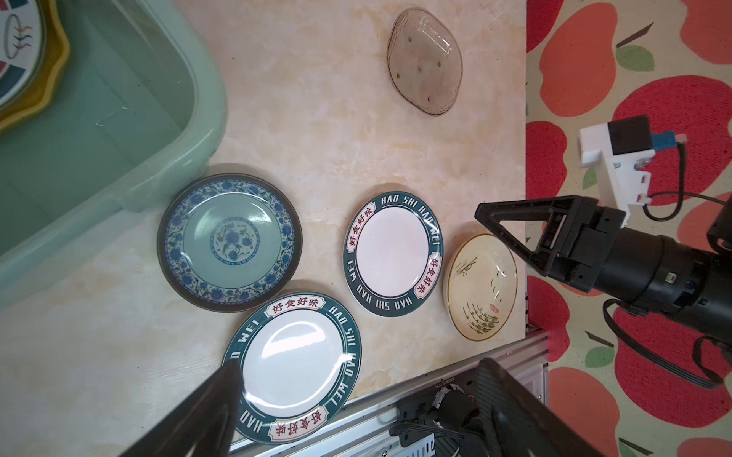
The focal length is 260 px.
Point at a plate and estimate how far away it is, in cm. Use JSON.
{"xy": [296, 345], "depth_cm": 34.4}
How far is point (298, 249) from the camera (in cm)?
33.1
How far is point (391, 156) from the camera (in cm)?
40.5
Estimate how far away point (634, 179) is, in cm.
22.4
